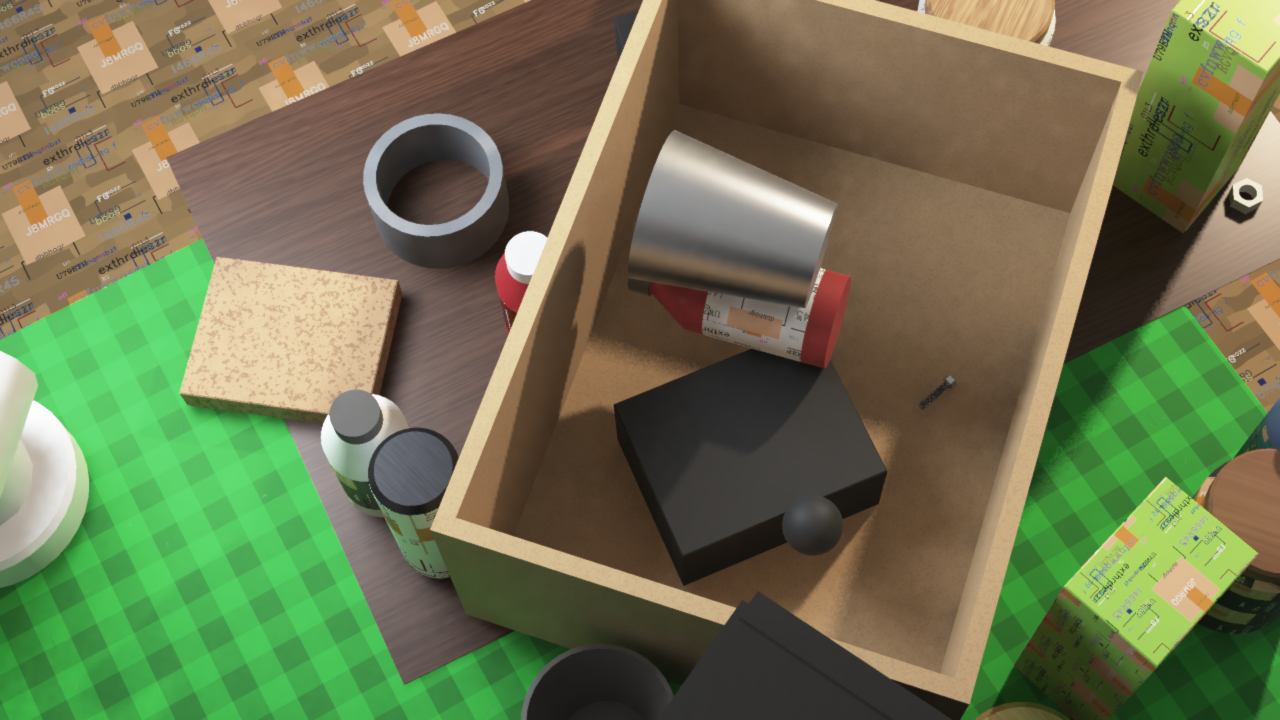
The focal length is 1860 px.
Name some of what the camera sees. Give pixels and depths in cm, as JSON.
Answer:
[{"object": "can", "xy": [413, 492], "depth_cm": 105.3}]

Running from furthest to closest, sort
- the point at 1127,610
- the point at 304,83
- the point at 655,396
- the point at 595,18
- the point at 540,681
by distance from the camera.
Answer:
the point at 304,83 > the point at 595,18 > the point at 655,396 > the point at 540,681 > the point at 1127,610

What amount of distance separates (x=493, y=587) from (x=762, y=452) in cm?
18.4

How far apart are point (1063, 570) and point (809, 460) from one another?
0.181m

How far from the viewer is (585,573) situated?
994 millimetres

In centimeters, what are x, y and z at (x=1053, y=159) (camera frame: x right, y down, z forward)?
(26.8, -13.0, 120.4)

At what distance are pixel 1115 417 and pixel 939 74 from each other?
9.86 inches

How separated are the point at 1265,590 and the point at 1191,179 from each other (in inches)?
11.21

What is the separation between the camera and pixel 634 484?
119.0 centimetres

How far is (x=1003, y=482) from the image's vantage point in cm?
106.9

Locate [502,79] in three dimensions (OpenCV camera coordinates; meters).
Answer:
(-0.097, -0.199, 1.316)

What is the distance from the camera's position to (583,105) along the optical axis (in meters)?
1.305

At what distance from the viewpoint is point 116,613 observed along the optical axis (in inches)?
46.09

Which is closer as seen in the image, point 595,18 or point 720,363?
point 720,363

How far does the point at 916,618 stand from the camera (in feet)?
3.772

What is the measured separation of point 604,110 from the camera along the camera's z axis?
110.7cm

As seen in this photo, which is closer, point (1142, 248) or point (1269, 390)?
point (1142, 248)

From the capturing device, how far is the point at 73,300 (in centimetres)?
198.7
